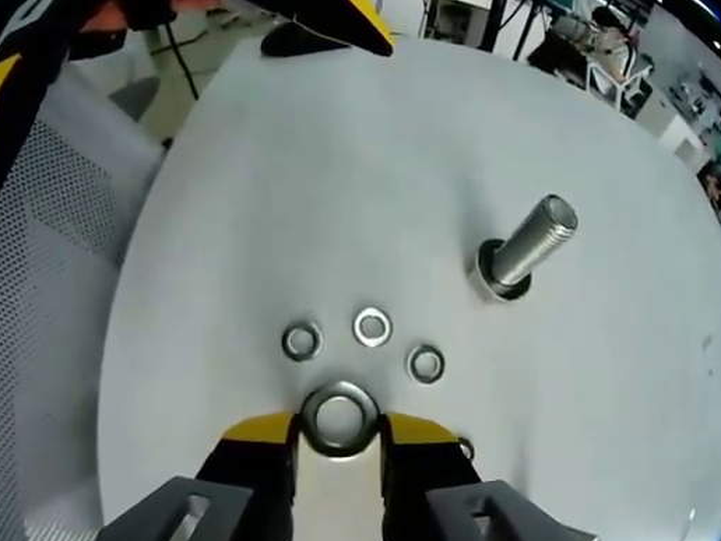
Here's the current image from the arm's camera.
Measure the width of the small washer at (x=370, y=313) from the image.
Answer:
18 mm wide.
